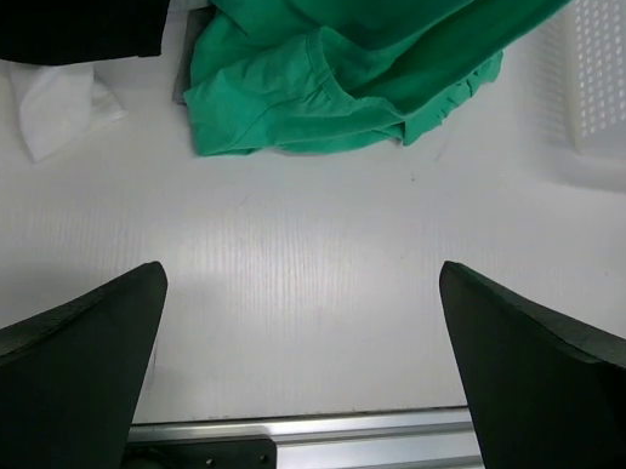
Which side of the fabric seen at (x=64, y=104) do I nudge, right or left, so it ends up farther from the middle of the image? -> Right.
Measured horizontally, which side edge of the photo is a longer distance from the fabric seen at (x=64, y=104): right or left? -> Right.
